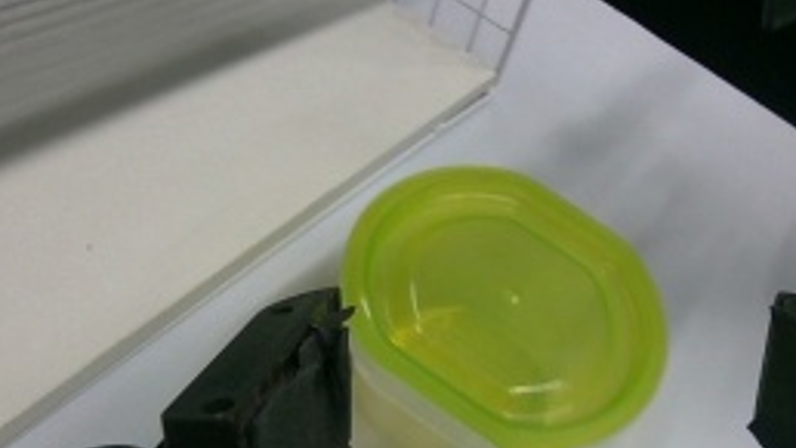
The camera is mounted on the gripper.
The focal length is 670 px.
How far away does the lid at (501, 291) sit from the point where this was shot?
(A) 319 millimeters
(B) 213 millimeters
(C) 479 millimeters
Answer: B
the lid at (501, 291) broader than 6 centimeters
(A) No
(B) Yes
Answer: B
